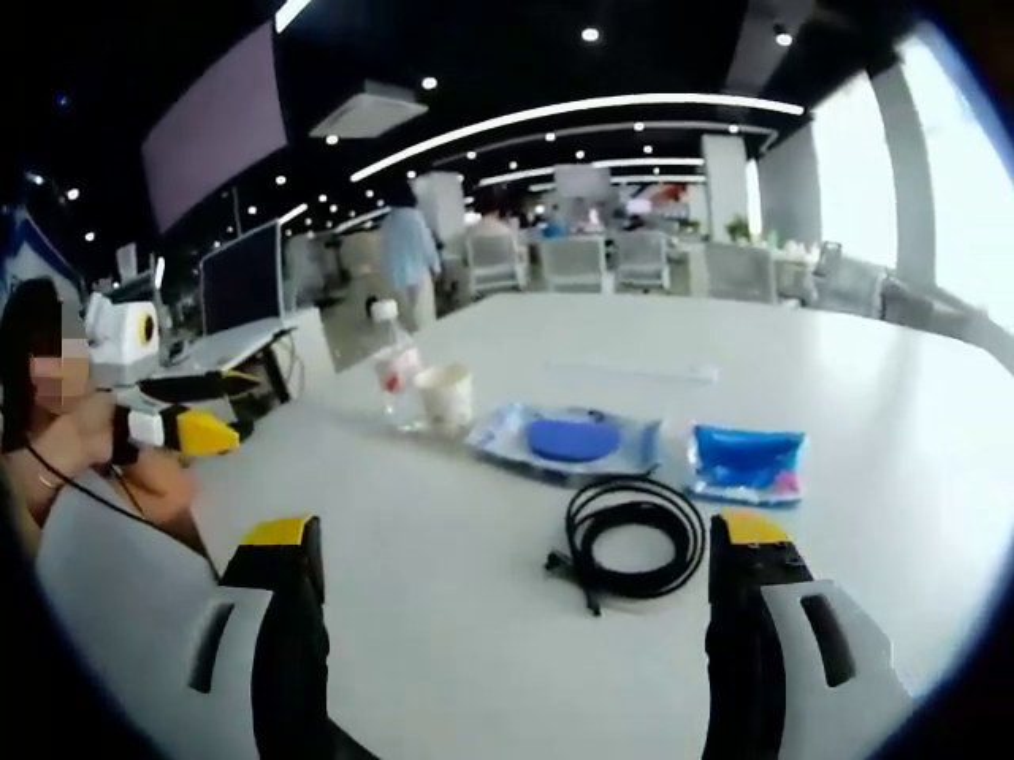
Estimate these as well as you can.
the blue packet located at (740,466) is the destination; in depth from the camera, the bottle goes closer
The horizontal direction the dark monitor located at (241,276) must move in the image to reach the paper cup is right.
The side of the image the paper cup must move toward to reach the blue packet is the right.
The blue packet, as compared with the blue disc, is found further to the right in the image.
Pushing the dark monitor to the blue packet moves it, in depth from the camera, closer
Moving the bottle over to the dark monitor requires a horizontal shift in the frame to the left.
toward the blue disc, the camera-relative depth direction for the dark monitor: closer
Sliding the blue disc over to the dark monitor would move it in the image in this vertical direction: up.
